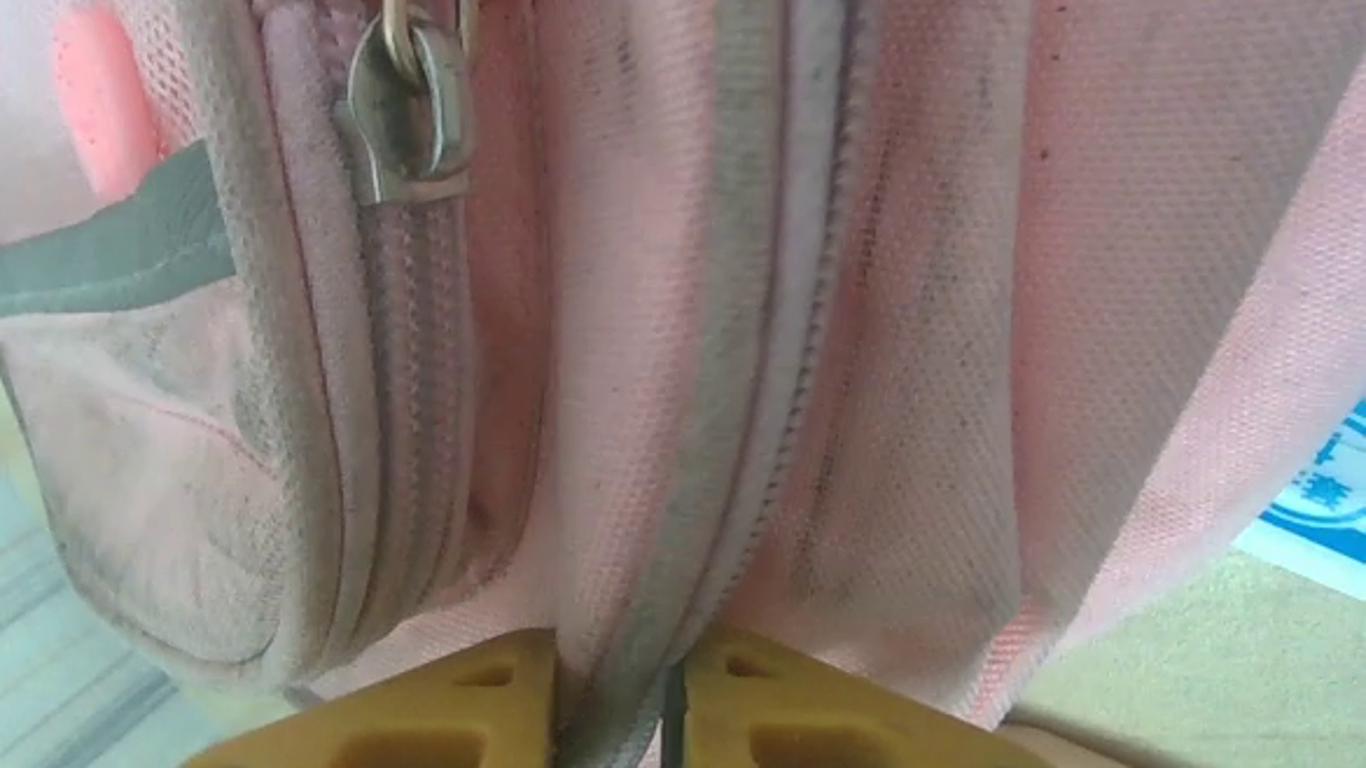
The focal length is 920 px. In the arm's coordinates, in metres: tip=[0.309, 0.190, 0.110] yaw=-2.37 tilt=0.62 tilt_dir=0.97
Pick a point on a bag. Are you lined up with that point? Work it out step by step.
Bag: at (876, 281)
Spot straight below the gripper: (620, 666)
Offset right in the image ~ 0.011 m
Offset up in the image ~ 0.039 m
Image right, in the arm's axes = (cos(yaw), sin(yaw)) = (cos(-2.37), sin(-2.37)) = (-0.717, -0.697)
Image up, in the arm's axes = (-sin(yaw), cos(yaw)) = (0.697, -0.717)
Move = offset right * image right + offset up * image up = 0.011 * (-0.717, -0.697) + 0.039 * (0.697, -0.717) = (0.019, -0.036) m
Target = tip + move = (0.309, 0.190) + (0.019, -0.036) = (0.328, 0.154) m
Length of the move = sqrt(0.019**2 + (-0.036)**2) = 0.041 m
Lined up (within 0.02 m)? 0.041 >= 0.02, so no
